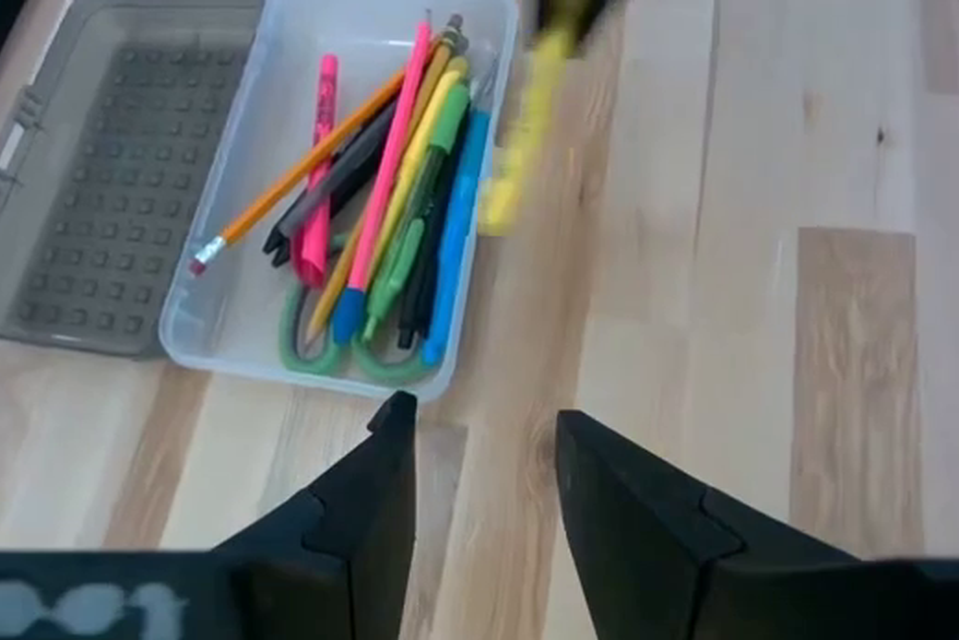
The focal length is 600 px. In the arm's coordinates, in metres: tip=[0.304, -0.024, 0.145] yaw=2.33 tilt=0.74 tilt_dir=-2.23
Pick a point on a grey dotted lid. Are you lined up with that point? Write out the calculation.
Grey dotted lid: pixel (93, 194)
Spot straight below the gripper: (514, 518)
Gap right in the image ≈ -0.230 m
Gap up in the image ≈ 0.179 m
Image right, in the arm's axes = (cos(yaw), sin(yaw)) = (cos(2.33), sin(2.33)) = (-0.688, 0.725)
Image up, in the arm's axes = (-sin(yaw), cos(yaw)) = (-0.725, -0.688)
Move = gap right · image right + gap up · image up = -0.230 · (-0.688, 0.725) + 0.179 · (-0.725, -0.688) = (0.028, -0.290) m
New position = tip + move = (0.304, -0.024) + (0.028, -0.290) = (0.332, -0.314) m
Length of the move = √(0.028² + (-0.290)²) = 0.291 m
Lined up (within 0.02 m)? 0.291 ≥ 0.02, so no
